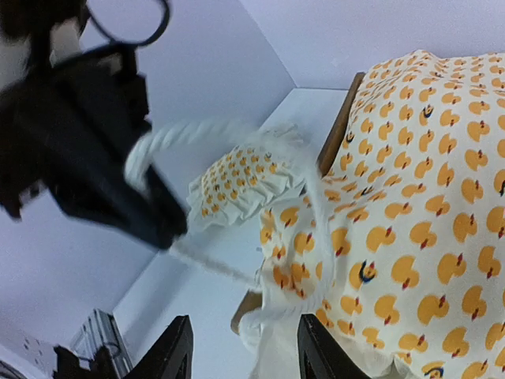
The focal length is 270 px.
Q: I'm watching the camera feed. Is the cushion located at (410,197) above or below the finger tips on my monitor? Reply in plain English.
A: The cushion located at (410,197) appears above the finger tips in the image.
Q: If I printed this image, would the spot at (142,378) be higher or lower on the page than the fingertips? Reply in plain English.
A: The spot at (142,378) is lower in the image.
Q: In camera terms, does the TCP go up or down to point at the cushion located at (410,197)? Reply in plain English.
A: The gripper should go up.
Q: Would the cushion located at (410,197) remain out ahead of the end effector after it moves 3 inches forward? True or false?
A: false
